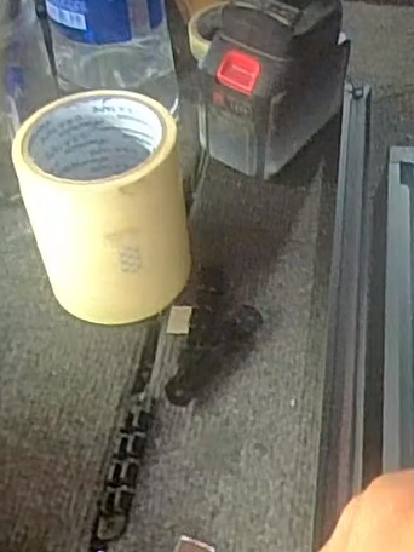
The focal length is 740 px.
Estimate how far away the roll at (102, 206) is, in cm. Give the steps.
Endpoints: (102, 89), (102, 326)
Real span ~ 15.1 cm
Span in pixels = 326 - 89 = 237 px
Distance = focal length * real span / span in pixels = 740 * 15.1 / 237 = 47.1 cm
